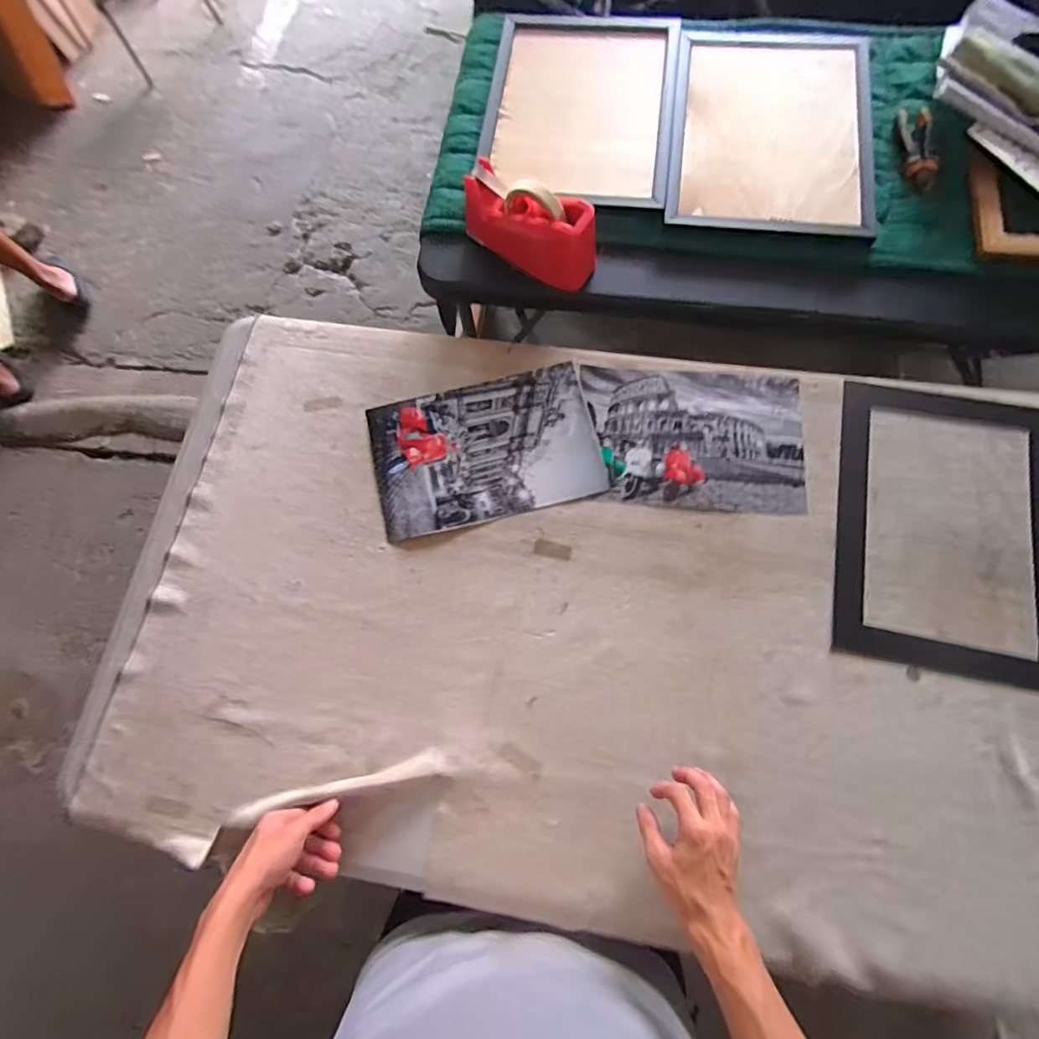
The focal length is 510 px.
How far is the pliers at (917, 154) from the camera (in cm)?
80.4
